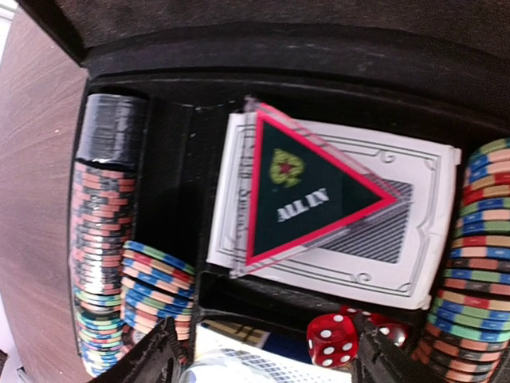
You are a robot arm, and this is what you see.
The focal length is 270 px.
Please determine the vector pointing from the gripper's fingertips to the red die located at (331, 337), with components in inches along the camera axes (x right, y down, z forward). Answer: 1.0, 0.0, -0.2
